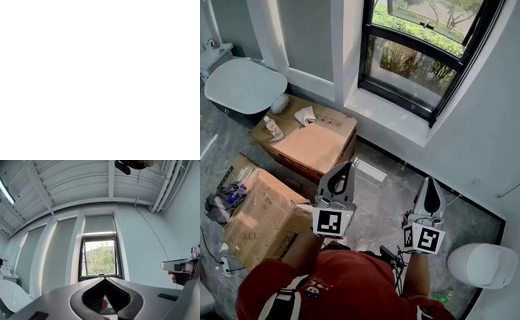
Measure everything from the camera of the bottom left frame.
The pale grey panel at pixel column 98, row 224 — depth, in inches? Approximately 55.2 inches
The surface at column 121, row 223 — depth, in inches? Approximately 42.4 inches
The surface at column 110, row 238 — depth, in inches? Approximately 48.9 inches
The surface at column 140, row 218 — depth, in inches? Approximately 45.1 inches
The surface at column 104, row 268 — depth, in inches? Approximately 48.7 inches
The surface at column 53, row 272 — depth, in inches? Approximately 36.1 inches
